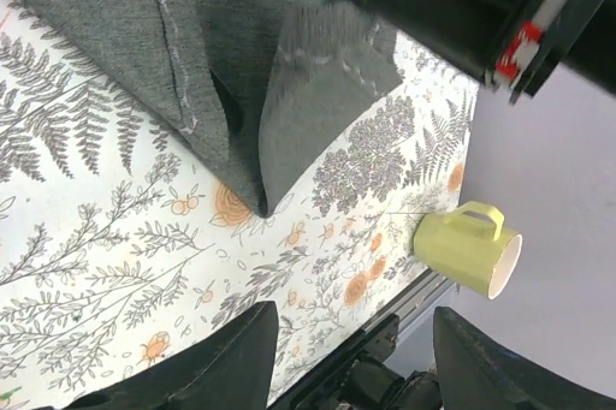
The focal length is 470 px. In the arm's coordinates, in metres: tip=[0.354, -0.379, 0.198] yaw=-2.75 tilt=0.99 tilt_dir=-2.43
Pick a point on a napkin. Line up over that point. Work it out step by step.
Napkin: at (116, 48)
Going straight down, the gripper lands at: (68, 177)
Gap right in the image ~ 0.032 m
Gap up in the image ~ 0.056 m
Image right, in the arm's axes = (cos(yaw), sin(yaw)) = (cos(-2.75), sin(-2.75)) = (-0.924, -0.382)
Image up, in the arm's axes = (-sin(yaw), cos(yaw)) = (0.382, -0.924)
Move = gap right * image right + gap up * image up = 0.032 * (-0.924, -0.382) + 0.056 * (0.382, -0.924) = (-0.008, -0.064) m
Target = tip + move = (0.354, -0.379) + (-0.008, -0.064) = (0.346, -0.443) m
Length of the move = sqrt((-0.008)**2 + (-0.064)**2) = 0.064 m
Already lined up (within 0.02 m)? 0.064 >= 0.02, so no
